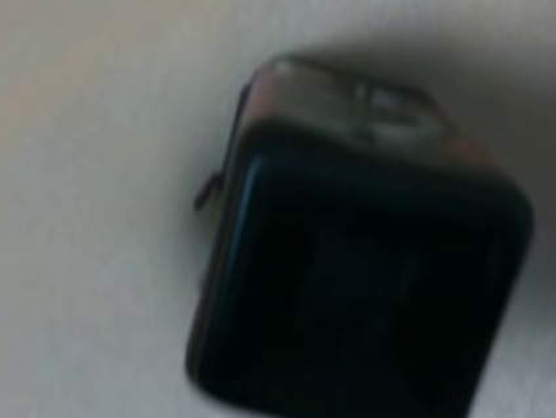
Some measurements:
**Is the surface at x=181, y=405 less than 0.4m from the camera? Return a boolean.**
True

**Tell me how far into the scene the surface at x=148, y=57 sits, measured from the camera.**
Roughly 0.166m.

